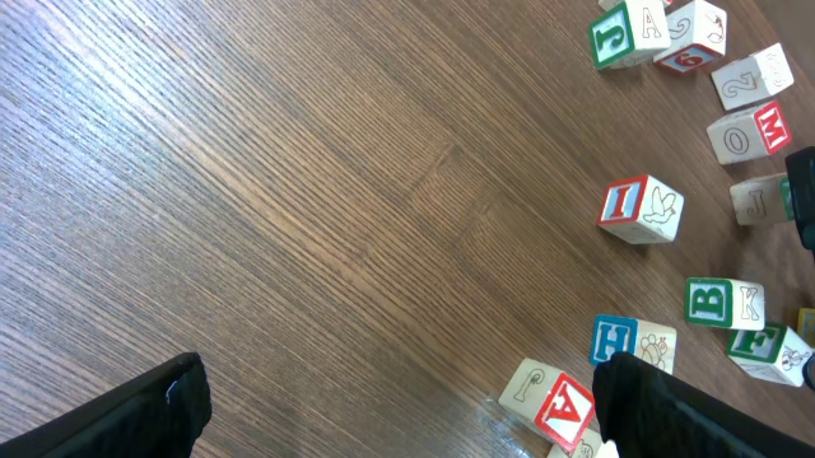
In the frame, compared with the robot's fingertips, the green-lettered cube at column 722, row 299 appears higher.
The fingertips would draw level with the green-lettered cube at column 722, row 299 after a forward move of 13.8 centimeters.
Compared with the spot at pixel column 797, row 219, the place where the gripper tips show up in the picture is lower.
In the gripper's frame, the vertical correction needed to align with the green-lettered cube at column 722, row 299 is 7.7 centimeters down.
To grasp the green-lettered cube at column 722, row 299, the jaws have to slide right.
